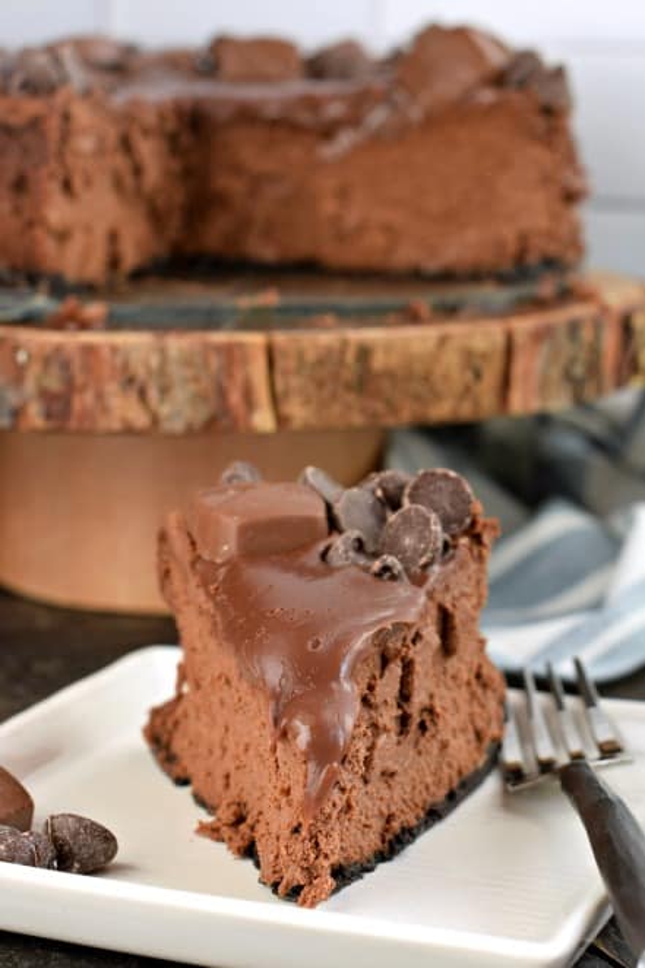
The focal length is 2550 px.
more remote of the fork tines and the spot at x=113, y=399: The spot at x=113, y=399
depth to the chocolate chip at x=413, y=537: 51.0 cm
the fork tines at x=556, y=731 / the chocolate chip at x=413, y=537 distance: 6.6 cm
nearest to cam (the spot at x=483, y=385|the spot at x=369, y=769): The spot at x=369, y=769
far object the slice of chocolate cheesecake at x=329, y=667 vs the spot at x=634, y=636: The spot at x=634, y=636
